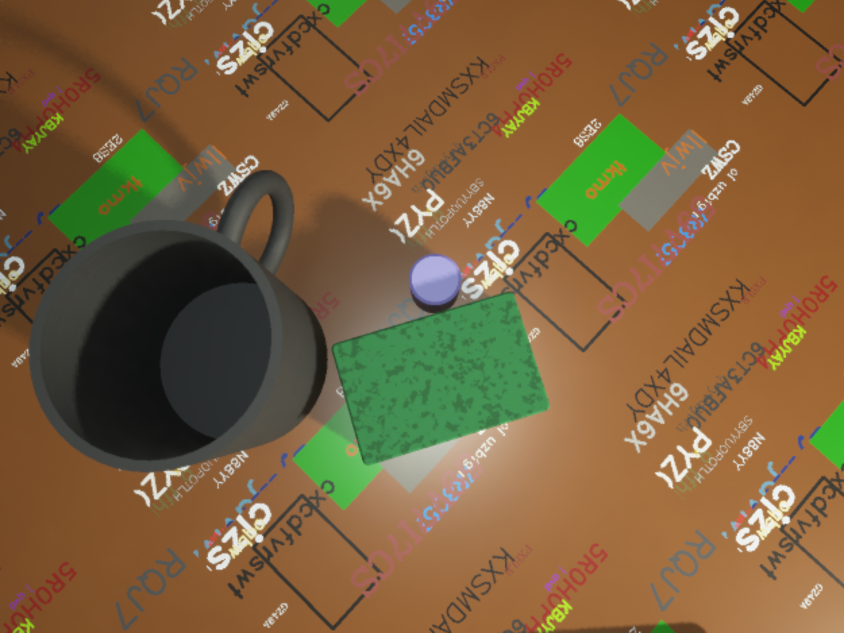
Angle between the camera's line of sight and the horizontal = 82°
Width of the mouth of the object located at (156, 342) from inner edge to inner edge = 8.2 cm
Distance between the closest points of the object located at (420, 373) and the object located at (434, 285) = 0.5 cm
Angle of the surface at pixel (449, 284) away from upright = 89°
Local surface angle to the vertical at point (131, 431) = 0°
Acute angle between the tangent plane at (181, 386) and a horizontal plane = 0°
